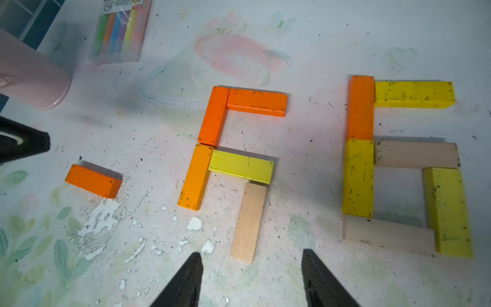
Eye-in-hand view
[request] How far off is the plain tan wooden bar from whoever took this picture, in cm? Roughly is fine.
[reply] 22
[request] The plain tan wooden bar width, in cm? Roughly is fine.
[reply] 3
